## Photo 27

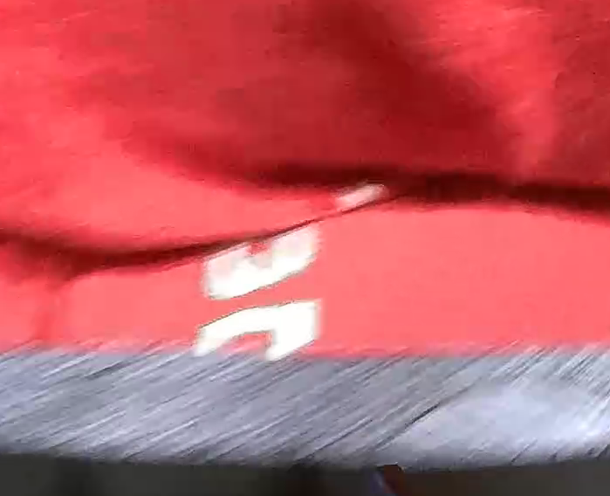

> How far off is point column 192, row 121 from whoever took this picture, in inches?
5.9 inches
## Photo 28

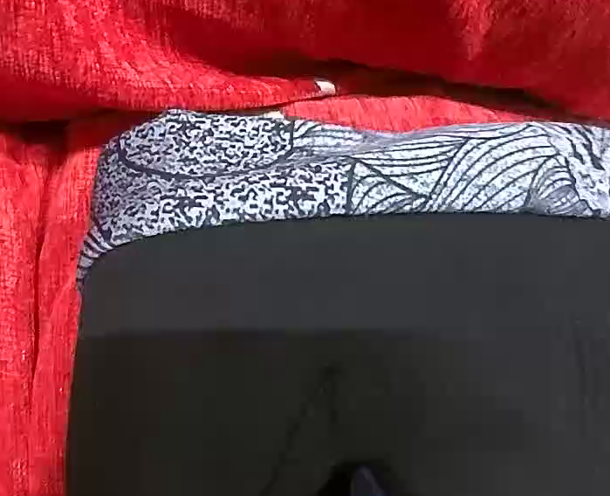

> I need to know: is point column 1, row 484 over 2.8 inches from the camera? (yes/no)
yes
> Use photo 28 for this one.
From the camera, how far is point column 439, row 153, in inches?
5.4 inches
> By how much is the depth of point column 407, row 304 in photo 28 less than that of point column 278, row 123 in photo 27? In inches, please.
1.3 inches
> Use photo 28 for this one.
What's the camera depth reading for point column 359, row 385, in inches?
4.3 inches
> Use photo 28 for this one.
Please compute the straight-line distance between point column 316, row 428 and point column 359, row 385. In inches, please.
0.5 inches
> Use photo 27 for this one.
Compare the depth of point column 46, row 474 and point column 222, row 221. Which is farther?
point column 222, row 221
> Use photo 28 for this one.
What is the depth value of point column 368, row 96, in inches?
9.1 inches
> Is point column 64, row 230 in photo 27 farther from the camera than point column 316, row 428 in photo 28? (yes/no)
yes
